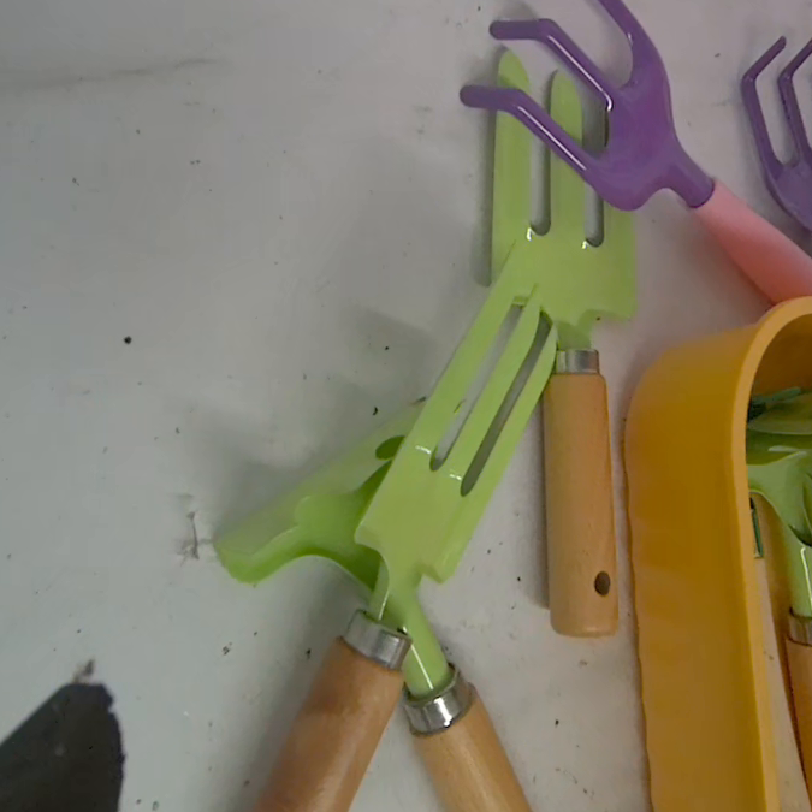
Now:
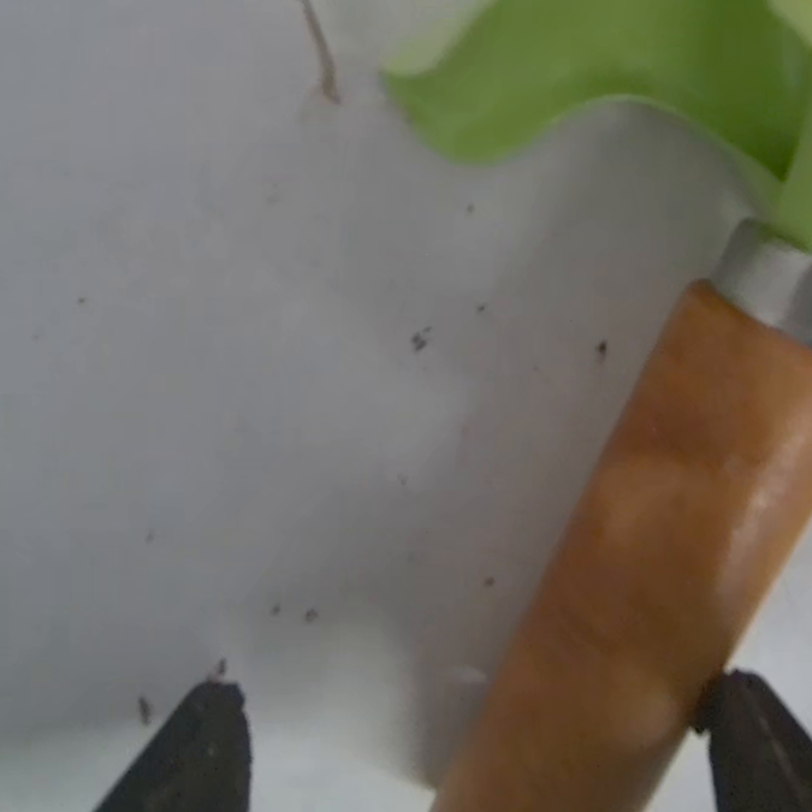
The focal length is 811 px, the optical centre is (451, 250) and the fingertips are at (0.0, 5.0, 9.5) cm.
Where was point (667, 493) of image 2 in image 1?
[320, 728]
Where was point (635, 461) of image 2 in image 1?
[310, 715]
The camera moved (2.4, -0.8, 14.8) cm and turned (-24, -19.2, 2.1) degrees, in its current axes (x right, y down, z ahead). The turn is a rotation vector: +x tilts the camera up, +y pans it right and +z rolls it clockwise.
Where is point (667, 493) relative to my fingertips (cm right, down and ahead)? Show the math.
In image 1: (320, 728)
Lens distortion: small, but non-square pixels can throw off triangulation
Estimated depth ≈ 8.5 cm
Right of the camera ≈ 2.3 cm
Down from the camera ≈ 2.4 cm
Offset = (right, down, depth) - fingertips = (2.3, 2.4, 8.5) - (0.0, 5.0, 9.5) = (2.3, -2.6, -1.0) cm
Between the fingers? no
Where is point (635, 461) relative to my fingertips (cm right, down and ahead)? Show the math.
In image 1: (310, 715)
Lens distortion: small, but non-square pixels can throw off triangulation
Estimated depth ≈ 8.8 cm
Right of the camera ≈ 2.0 cm
Down from the camera ≈ 2.1 cm
Offset = (right, down, depth) - fingertips = (2.0, 2.1, 8.8) - (0.0, 5.0, 9.5) = (2.0, -2.9, -0.7) cm
Between the fingers? no
